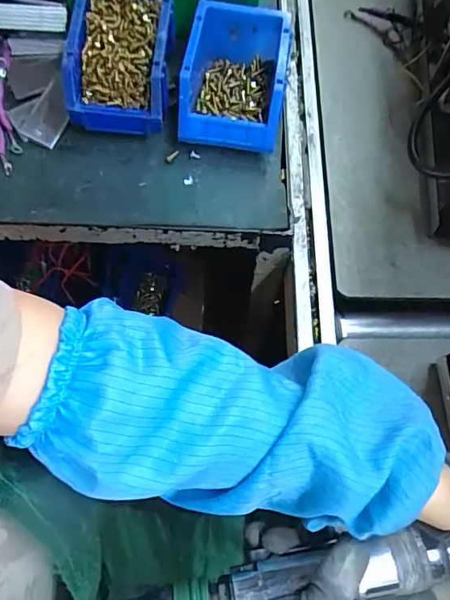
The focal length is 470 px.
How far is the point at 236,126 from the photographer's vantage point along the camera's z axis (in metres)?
0.510

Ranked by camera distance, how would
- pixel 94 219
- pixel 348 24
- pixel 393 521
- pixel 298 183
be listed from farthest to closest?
pixel 348 24 → pixel 298 183 → pixel 94 219 → pixel 393 521

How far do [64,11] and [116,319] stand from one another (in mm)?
504

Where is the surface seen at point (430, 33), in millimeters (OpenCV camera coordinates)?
(277, -358, 621)

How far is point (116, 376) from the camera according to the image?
233 millimetres

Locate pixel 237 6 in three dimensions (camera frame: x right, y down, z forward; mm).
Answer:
(15, -330, 529)

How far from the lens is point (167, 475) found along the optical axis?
0.815ft

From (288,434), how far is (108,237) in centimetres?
33.4

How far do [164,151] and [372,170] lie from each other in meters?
0.262

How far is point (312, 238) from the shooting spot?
0.528 meters

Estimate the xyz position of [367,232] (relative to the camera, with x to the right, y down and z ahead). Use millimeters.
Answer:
(165, -77, 532)

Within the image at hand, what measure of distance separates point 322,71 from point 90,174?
1.154 feet

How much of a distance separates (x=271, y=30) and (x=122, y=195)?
26.1cm

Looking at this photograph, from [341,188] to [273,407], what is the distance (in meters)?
0.363

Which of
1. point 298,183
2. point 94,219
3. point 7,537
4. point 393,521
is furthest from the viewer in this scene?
point 298,183

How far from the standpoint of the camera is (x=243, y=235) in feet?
1.653

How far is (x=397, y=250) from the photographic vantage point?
0.525 meters

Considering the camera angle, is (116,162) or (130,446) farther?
(116,162)

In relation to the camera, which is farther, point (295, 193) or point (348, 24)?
point (348, 24)

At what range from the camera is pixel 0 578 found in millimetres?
228

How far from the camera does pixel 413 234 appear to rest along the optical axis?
53.7cm

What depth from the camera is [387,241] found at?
52.9cm

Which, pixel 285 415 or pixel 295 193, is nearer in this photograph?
pixel 285 415
